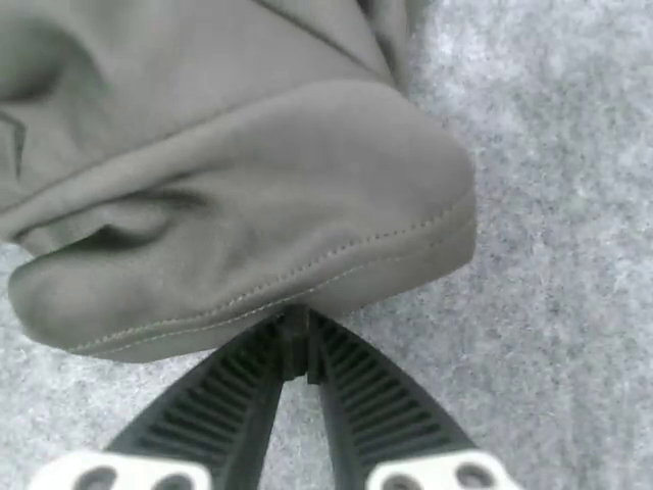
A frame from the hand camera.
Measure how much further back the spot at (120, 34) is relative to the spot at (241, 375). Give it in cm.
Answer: 3.7 centimeters
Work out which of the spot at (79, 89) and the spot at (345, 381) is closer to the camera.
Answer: the spot at (345, 381)
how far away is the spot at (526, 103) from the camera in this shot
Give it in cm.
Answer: 14.6 centimeters
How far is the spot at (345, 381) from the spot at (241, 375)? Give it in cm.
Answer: 2.3 centimeters
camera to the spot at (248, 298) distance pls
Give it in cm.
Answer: 13.4 centimeters
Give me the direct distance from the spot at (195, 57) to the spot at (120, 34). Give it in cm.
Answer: 2.3 centimeters
